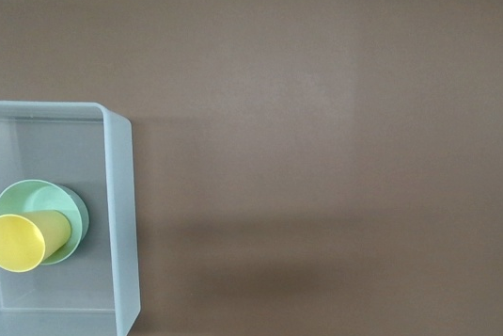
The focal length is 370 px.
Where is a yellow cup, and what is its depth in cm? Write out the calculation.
Pixel: (20, 241)
Edge pixels: (25, 213), (30, 269)
Apparent span = sqrt((30 - 25)^2 + (269 - 213)^2) = 56 px
Real span: about 7.4 cm
Depth = focal length * real span / apparent span = 370 * 7.4 / 56 = 48.9 cm
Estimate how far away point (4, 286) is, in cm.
56.9
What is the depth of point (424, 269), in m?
0.572
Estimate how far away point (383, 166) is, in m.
0.539
